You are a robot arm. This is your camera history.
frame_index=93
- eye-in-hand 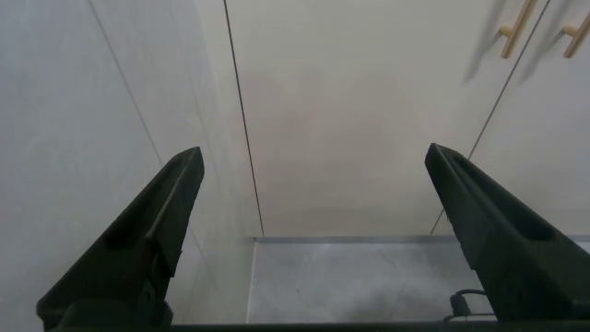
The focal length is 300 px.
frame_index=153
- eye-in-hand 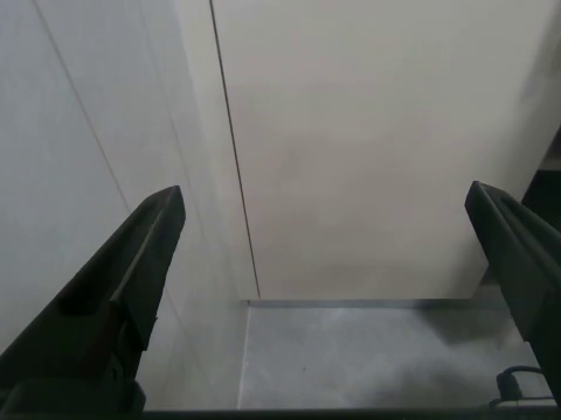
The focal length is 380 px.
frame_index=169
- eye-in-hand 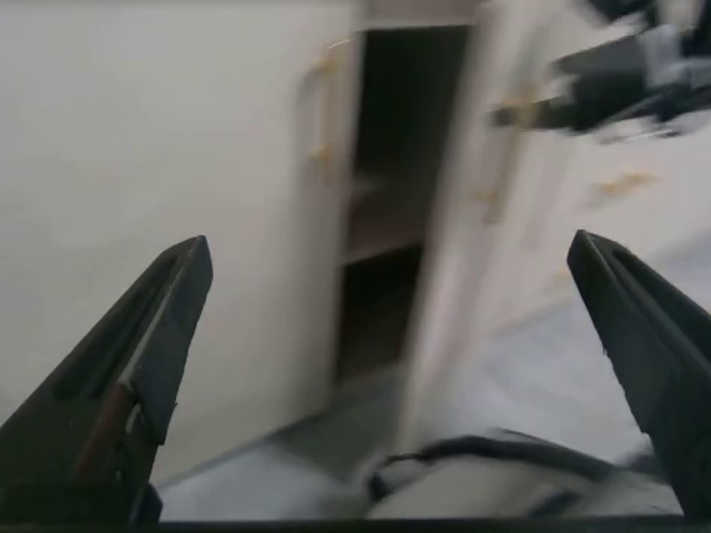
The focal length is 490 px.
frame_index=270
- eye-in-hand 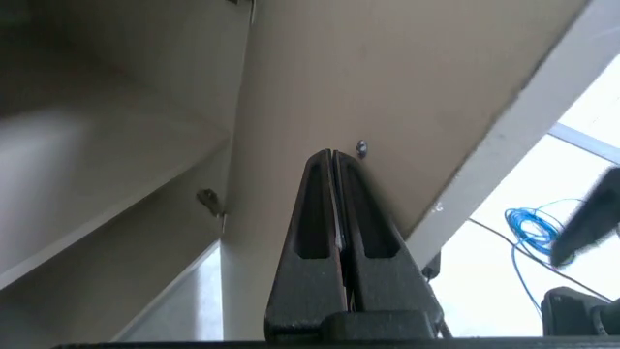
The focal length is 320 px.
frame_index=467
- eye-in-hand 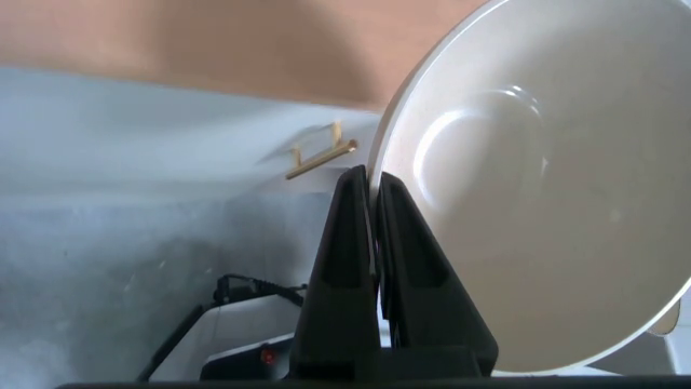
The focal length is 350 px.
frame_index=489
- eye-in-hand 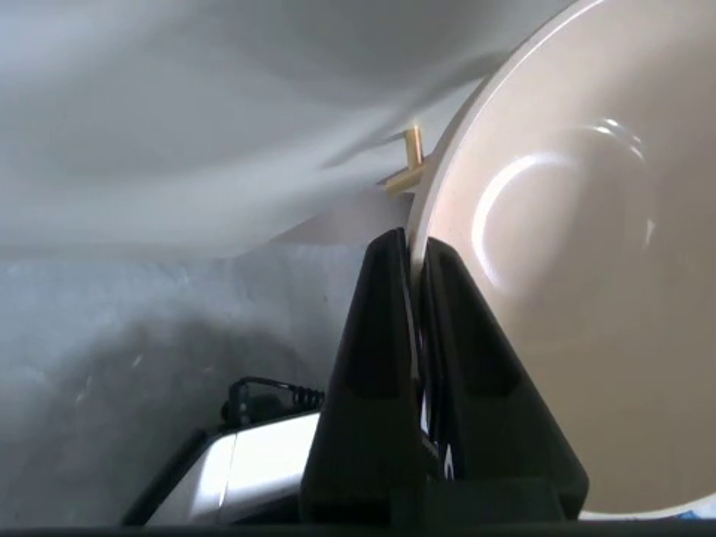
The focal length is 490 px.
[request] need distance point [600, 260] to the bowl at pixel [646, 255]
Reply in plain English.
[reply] roughly 0.7 in
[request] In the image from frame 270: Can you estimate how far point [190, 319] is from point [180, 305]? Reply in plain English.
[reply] Roughly 1.4 in in a straight line.
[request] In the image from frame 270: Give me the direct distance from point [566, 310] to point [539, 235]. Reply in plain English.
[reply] Just about 34.5 in.
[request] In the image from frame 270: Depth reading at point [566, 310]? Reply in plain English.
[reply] Estimated at 15.0 in.
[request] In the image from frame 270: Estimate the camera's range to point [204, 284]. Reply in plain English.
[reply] Roughly 27.7 in from the viewpoint.
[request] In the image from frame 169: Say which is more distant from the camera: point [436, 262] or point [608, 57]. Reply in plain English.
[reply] Point [436, 262] is the farther one.
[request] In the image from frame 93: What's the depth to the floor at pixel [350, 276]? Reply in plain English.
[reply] About 29.1 in.
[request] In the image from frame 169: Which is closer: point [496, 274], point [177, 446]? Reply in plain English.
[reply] Point [177, 446], it seems.
